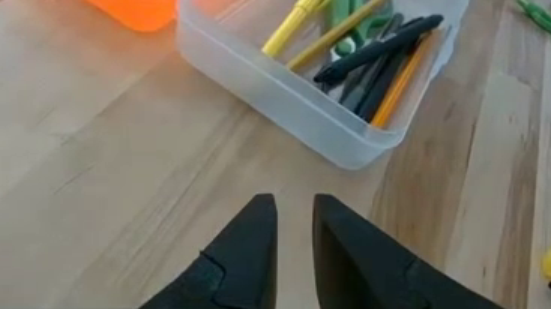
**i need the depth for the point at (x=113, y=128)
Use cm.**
22.5 cm.

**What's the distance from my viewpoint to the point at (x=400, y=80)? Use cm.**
29.9 cm.

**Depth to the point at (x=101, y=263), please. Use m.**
0.184 m.

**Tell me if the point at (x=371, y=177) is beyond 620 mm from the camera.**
No.

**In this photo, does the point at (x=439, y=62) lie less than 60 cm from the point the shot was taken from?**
Yes.

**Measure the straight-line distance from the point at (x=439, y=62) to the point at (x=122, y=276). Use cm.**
24.2 cm.

